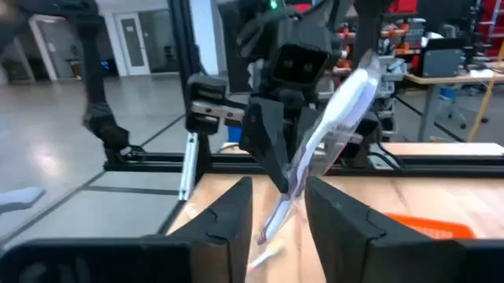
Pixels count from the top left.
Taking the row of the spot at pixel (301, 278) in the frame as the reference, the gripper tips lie above it.
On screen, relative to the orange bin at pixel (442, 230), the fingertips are higher.
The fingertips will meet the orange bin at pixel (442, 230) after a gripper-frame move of 24.2 cm to the right, 17.3 cm down and 17.8 cm forward.
